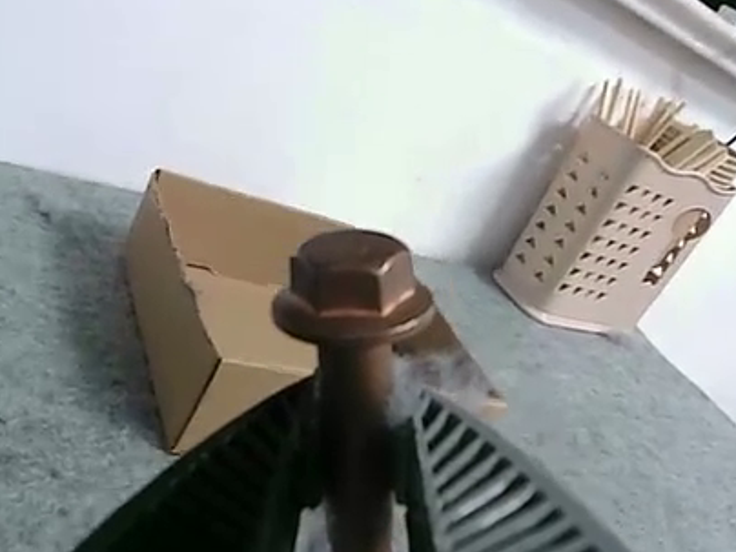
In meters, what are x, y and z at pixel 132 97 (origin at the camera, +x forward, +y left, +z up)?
(0.472, 0.134, 0.102)

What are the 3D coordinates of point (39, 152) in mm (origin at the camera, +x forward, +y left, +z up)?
(465, 184, 69)

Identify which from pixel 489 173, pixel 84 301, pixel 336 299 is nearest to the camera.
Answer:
pixel 336 299

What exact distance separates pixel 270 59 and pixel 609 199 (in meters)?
0.282

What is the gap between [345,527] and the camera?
0.375ft

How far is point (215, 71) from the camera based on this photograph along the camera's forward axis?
48.6 centimetres

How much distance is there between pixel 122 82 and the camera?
46.4 cm

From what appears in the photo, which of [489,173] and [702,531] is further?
[489,173]

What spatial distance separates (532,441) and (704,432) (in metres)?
0.217

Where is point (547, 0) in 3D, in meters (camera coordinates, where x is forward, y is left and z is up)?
(0.572, -0.125, 0.192)

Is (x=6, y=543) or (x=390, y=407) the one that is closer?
(x=390, y=407)

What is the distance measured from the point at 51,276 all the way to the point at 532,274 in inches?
15.63

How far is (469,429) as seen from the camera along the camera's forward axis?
0.361 feet

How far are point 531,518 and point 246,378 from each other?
0.738 ft

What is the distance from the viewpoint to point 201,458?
0.361 ft

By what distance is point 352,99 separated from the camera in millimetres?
542

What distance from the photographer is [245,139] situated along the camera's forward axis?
0.521 meters

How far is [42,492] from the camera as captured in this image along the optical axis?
0.274 metres

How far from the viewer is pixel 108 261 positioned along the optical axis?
0.420 m

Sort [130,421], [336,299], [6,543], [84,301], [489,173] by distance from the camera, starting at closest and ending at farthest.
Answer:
[336,299]
[6,543]
[130,421]
[84,301]
[489,173]

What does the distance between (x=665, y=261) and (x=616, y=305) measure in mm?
55

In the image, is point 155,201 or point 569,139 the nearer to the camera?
point 155,201
